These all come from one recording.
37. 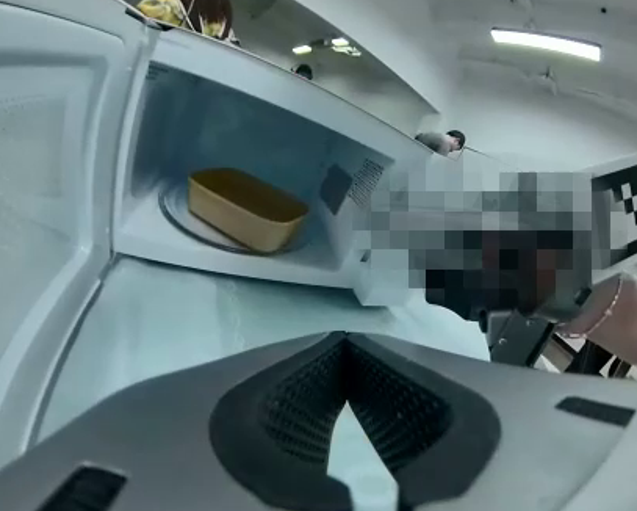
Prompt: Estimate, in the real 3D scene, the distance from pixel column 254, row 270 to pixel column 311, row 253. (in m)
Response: ~0.092m

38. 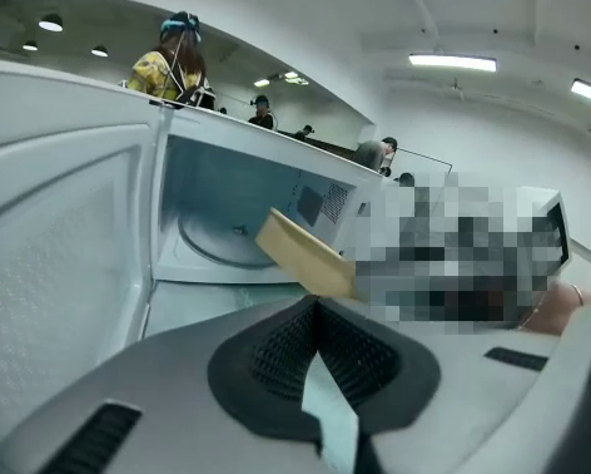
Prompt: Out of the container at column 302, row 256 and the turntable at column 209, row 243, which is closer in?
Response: The container is nearer the lens.

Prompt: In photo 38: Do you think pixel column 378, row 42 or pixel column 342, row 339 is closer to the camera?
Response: Pretty sure it's pixel column 342, row 339.

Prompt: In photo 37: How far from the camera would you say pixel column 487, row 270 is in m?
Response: Somewhere near 0.126m.

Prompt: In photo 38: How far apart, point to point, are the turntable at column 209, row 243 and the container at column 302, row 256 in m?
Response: Estimated: 0.214m.

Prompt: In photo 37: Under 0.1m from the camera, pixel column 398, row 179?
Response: no

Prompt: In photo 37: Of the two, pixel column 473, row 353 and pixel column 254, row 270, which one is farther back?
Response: Pixel column 473, row 353 lies farther out.

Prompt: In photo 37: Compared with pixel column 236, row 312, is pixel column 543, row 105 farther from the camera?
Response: yes

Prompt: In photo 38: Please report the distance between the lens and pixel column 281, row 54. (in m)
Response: Roughly 1.972m from the viewpoint.

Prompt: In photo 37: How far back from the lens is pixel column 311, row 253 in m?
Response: Somewhere near 0.359m.

